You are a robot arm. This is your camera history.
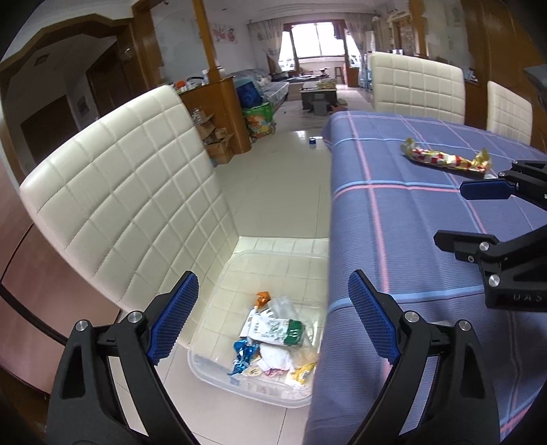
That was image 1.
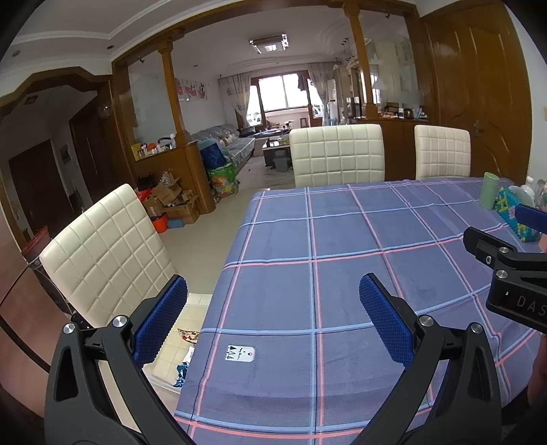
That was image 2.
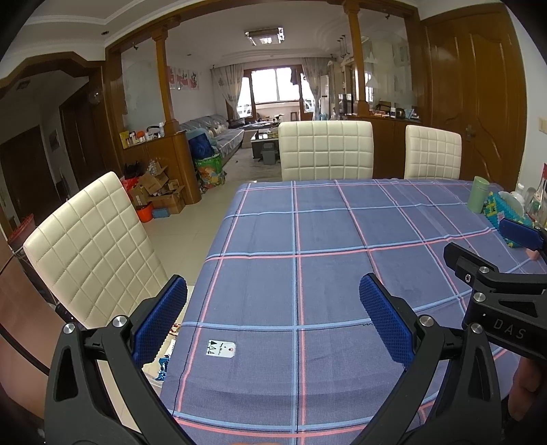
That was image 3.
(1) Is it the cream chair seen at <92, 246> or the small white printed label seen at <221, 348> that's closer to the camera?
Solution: The small white printed label.
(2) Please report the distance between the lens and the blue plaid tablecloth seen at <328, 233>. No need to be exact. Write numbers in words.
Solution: Nineteen inches.
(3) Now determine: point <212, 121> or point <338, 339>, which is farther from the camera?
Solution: Point <212, 121>.
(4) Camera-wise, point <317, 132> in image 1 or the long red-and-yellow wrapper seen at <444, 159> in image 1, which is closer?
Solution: The long red-and-yellow wrapper seen at <444, 159> in image 1.
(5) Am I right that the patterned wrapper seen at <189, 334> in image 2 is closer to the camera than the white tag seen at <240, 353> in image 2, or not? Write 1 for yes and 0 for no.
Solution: 0
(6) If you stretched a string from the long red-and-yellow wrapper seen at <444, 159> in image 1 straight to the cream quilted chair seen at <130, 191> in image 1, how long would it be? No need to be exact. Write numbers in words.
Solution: Twenty-one inches.
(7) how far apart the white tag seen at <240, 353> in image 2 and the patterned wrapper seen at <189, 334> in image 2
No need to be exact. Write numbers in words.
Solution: Eighteen inches.
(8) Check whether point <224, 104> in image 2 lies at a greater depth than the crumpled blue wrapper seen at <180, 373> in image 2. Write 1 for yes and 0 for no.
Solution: 1
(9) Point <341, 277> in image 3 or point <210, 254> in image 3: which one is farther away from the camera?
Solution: Point <210, 254> in image 3.
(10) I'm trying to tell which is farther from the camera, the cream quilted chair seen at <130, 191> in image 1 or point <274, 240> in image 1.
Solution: Point <274, 240> in image 1.
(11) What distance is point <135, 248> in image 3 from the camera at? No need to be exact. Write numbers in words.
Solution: Twenty-three inches.
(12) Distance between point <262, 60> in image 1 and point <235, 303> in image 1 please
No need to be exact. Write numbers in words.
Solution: Two hundred thirty-nine inches.
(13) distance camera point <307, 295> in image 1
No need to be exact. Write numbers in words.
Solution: Nineteen inches.
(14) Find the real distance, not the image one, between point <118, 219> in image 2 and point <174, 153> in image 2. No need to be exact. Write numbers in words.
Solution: Seventy-five inches.
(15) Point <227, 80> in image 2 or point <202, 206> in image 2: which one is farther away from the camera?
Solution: Point <227, 80> in image 2.
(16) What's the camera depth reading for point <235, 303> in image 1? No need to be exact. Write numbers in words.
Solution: Twenty inches.
